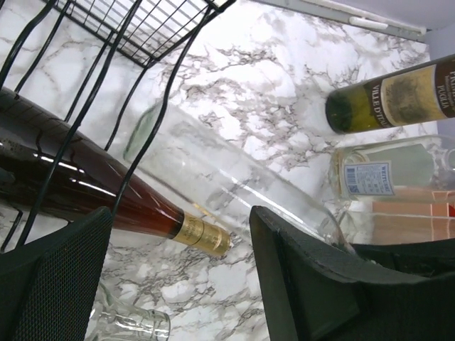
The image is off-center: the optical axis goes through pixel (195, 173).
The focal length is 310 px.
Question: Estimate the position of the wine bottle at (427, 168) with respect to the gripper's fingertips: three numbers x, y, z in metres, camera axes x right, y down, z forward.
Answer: 0.287, -0.025, 0.217

